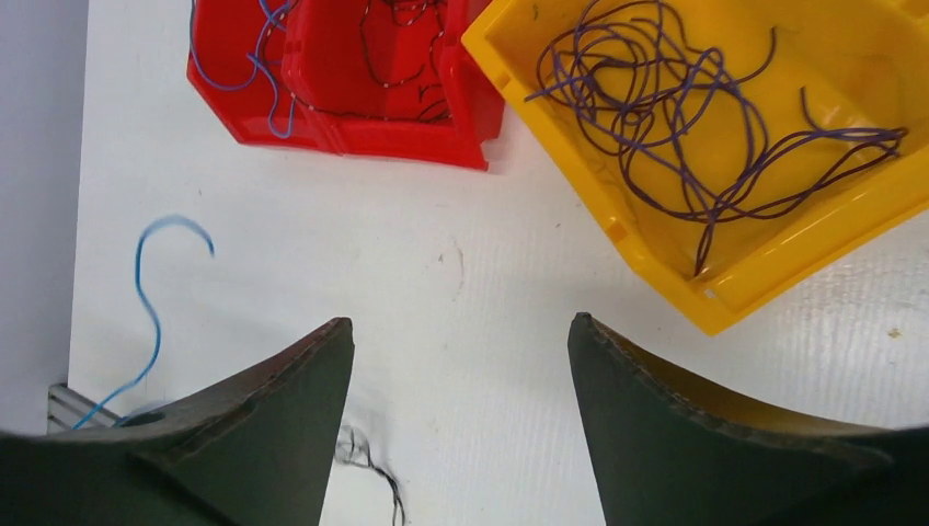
Question: Is the gripper more to the left than the yellow bin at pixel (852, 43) is? Answer yes or no.
Answer: yes

Question: remaining gripper advance to the yellow bin?
Answer: approx. 9.6 centimetres

